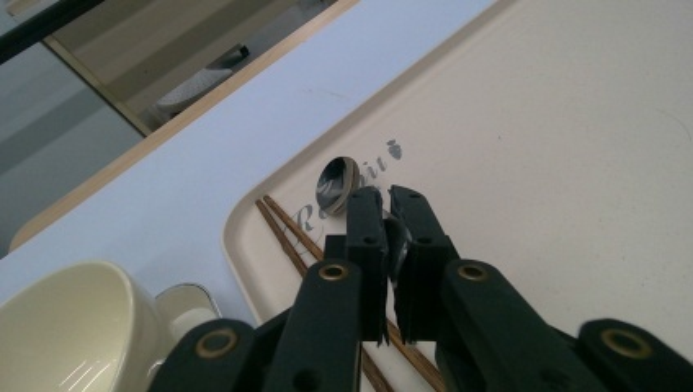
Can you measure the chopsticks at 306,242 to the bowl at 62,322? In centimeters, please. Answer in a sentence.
The direct distance between the chopsticks at 306,242 and the bowl at 62,322 works out to 13.0 cm.
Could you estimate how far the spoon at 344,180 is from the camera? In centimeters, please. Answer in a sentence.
Looking through the camera, the spoon at 344,180 is about 20.8 cm away.
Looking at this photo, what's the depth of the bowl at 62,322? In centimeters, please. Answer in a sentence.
The bowl at 62,322 is at a depth of 17.9 cm.
